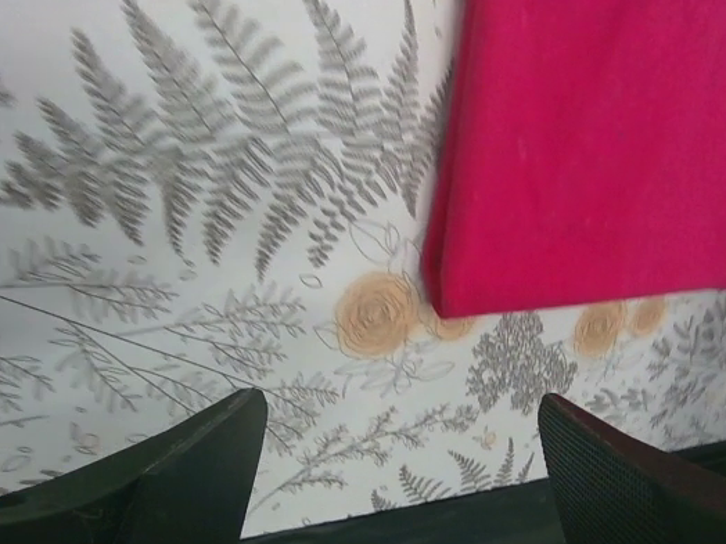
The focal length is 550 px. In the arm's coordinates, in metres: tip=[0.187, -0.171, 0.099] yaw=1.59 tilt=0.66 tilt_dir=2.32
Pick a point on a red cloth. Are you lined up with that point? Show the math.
Red cloth: at (624, 132)
Where the gripper would land if lowered straight down: (292, 301)
Offset right in the picture ≈ 0.153 m
Offset up in the picture ≈ 0.058 m
Picture right, in the arm's axes = (cos(yaw), sin(yaw)) = (cos(1.59), sin(1.59)) = (-0.019, 1.000)
Picture up, in the arm's axes = (-sin(yaw), cos(yaw)) = (-1.000, -0.019)
Move = offset right · picture right + offset up · picture up = 0.153 · (-0.019, 1.000) + 0.058 · (-1.000, -0.019) = (-0.061, 0.152) m
New position = tip + move = (0.187, -0.171) + (-0.061, 0.152) = (0.126, -0.019) m
Distance to move = √((-0.061)² + 0.152²) = 0.164 m
Lined up (within 0.02 m)? 0.164 ≥ 0.02, so no
